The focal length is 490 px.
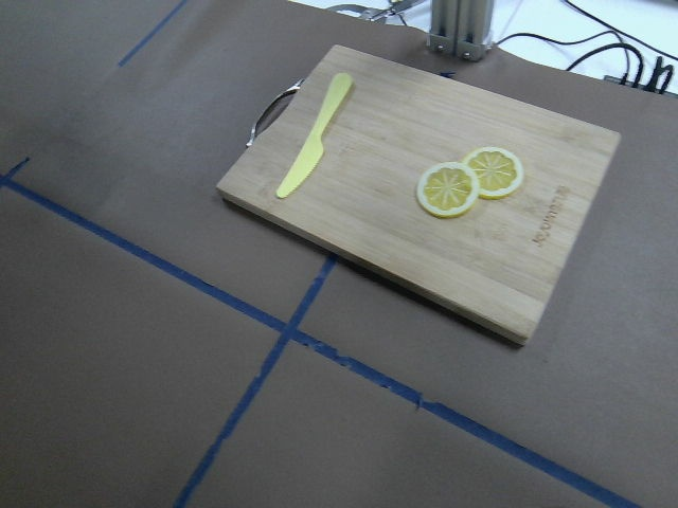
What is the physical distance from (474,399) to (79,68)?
64.1 cm

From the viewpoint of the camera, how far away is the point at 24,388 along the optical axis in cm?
43.7

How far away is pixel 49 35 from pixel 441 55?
1.830 ft

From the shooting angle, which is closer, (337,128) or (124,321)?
(124,321)

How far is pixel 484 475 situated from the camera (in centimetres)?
36.0

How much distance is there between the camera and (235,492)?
374 mm

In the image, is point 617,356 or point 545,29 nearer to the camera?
point 617,356

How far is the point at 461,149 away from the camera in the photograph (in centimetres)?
48.9

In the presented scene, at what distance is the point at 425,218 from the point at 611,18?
0.392m

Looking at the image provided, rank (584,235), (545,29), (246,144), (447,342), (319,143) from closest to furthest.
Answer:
(447,342)
(584,235)
(319,143)
(246,144)
(545,29)

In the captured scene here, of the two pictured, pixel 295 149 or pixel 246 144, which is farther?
pixel 246 144

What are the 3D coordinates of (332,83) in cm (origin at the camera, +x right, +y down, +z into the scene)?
(-0.9, -19.2, 55.5)

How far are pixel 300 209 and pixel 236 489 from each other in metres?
0.251

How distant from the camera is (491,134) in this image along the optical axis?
493 mm

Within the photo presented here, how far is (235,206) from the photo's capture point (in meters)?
0.509

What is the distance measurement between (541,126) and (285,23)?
36.4 cm

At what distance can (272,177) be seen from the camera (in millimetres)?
502

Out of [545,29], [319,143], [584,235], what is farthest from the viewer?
[545,29]

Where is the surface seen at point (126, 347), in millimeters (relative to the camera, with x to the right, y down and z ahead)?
(-194, 87, 445)

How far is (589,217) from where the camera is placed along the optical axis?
17.78 inches

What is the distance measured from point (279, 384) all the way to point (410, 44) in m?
0.432

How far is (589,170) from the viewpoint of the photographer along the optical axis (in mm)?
458

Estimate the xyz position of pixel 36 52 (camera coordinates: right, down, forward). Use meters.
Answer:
(-0.427, -0.282, 0.685)
